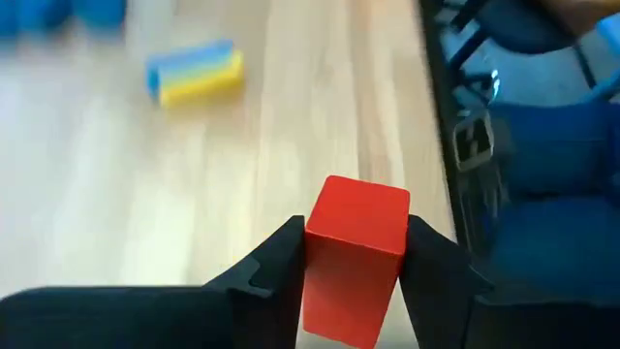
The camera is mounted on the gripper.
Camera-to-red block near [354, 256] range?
91 millimeters
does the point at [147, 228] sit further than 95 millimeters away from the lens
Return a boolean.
true
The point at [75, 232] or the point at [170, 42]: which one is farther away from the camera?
the point at [170, 42]
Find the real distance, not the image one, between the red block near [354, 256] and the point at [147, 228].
199 millimeters
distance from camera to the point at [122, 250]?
226 millimeters
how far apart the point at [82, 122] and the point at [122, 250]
111 millimeters
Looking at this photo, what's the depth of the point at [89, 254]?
221 millimeters
